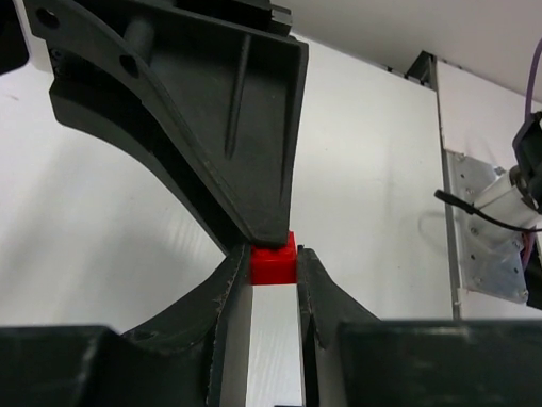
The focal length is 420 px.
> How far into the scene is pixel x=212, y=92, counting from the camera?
roughly 154 millimeters
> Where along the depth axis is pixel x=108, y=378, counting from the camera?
roughly 32 millimeters
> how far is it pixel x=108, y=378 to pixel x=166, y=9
roughly 145 millimeters
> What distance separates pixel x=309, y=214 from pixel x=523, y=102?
roughly 489 millimeters
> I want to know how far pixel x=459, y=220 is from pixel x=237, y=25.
roughly 421 millimeters
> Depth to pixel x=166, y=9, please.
roughly 149 millimeters
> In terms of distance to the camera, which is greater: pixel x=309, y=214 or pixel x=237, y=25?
pixel x=309, y=214
